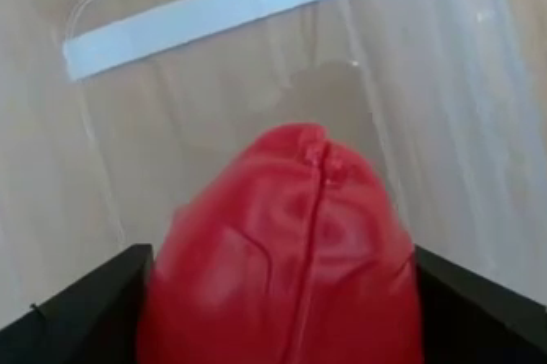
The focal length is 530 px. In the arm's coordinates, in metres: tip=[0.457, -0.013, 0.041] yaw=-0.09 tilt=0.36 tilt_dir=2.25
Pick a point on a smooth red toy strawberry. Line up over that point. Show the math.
Smooth red toy strawberry: at (283, 294)
Spot straight below the gripper: (268, 263)
Offset right in the image ≈ 0.008 m
Offset up in the image ≈ 0.005 m (measured in the arm's xy plane; from this camera angle, the point appears below the landing spot)
Image right, in the arm's axes = (cos(yaw), sin(yaw)) = (cos(-0.09), sin(-0.09)) = (0.996, -0.090)
Image up, in the arm's axes = (-sin(yaw), cos(yaw)) = (0.090, 0.996)
Move = offset right · image right + offset up · image up = 0.008 · (0.996, -0.090) + 0.005 · (0.090, 0.996) = (0.008, 0.004) m
Goal = tip + move = (0.457, -0.013) + (0.008, 0.004) = (0.465, -0.009) m
Distance to move = √(0.008² + 0.004²) = 0.009 m
Already lined up (within 0.02 m)? 0.009 < 0.02, so yes
